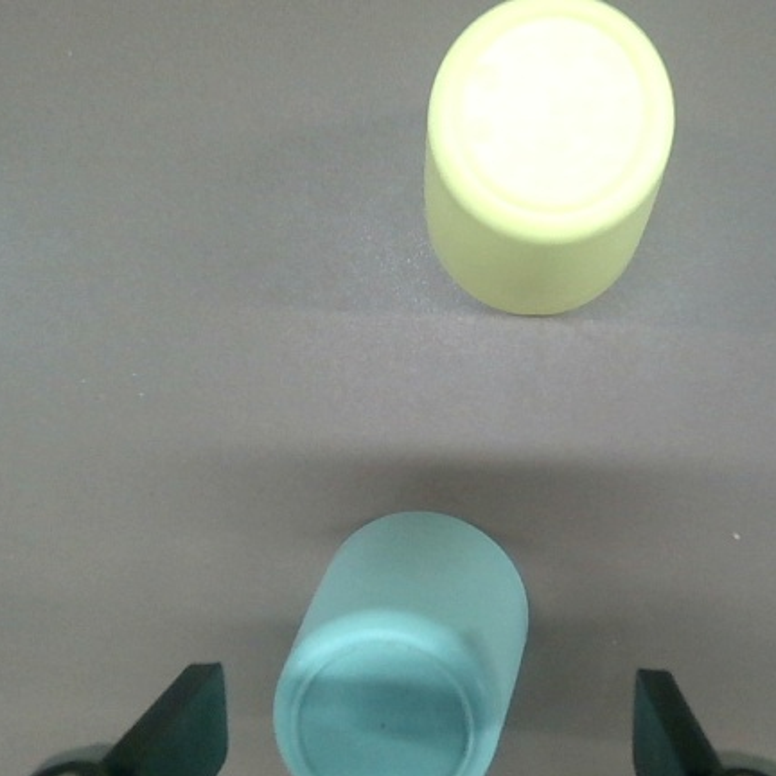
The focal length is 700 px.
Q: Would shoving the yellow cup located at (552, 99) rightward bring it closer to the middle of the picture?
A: no
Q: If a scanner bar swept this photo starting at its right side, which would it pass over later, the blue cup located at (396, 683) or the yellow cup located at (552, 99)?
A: the blue cup
